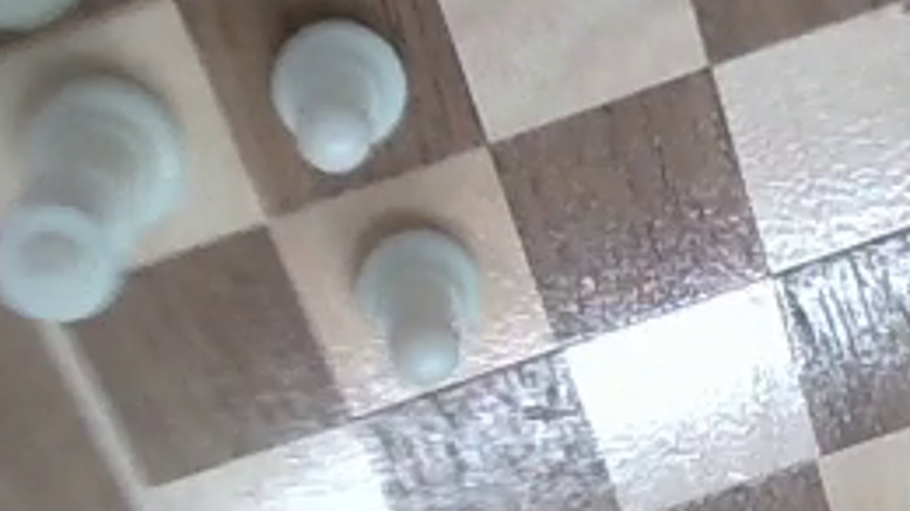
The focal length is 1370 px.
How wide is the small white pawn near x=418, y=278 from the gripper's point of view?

1.5 cm

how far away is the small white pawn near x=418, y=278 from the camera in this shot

17.7 cm

